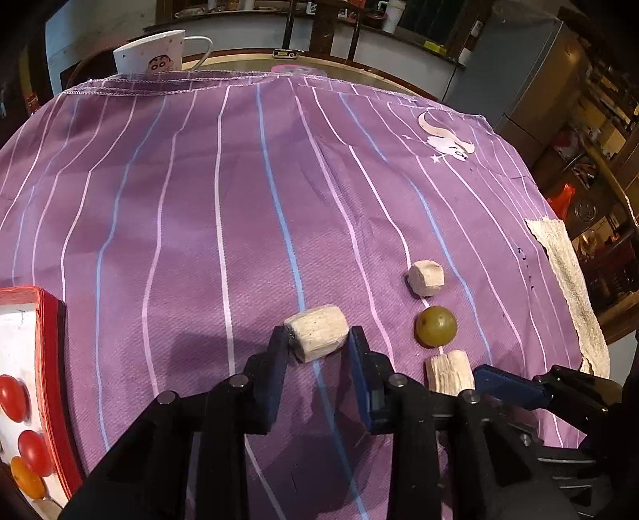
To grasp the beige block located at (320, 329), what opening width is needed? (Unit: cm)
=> 2.8 cm.
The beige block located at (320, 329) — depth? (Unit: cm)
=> 11.3 cm.
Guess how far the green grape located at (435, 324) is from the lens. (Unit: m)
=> 0.130 m.
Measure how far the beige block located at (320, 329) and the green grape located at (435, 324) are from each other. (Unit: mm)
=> 70 mm.
